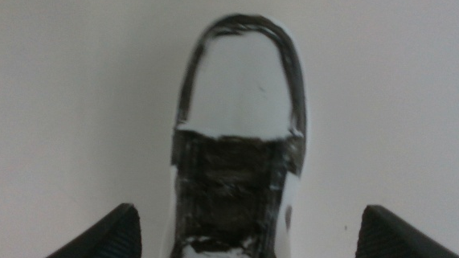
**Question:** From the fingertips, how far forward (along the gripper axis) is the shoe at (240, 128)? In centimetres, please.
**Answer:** 1.5 centimetres or so.

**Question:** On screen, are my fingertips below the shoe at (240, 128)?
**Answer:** Yes.

